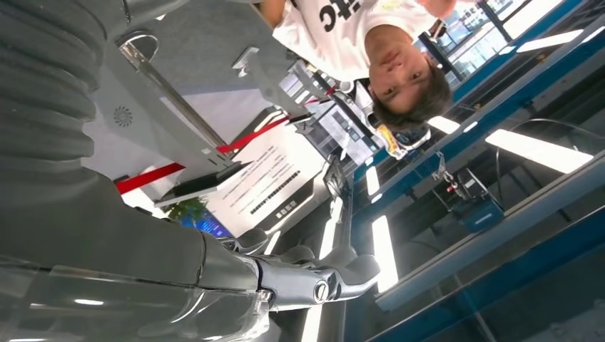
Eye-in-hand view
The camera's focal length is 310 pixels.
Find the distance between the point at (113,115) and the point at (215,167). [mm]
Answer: 516
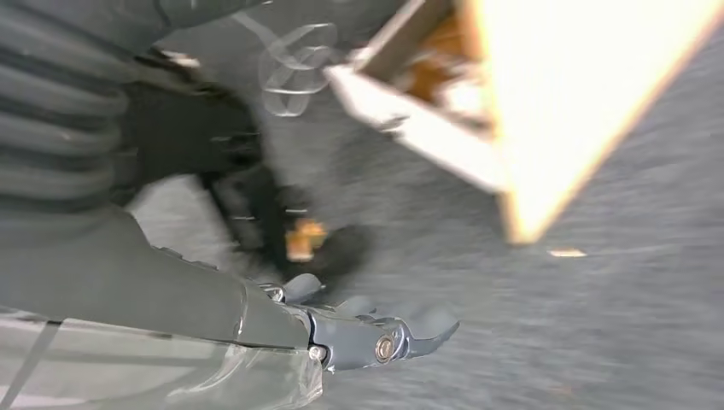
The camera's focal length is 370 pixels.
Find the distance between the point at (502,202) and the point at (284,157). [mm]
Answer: 501
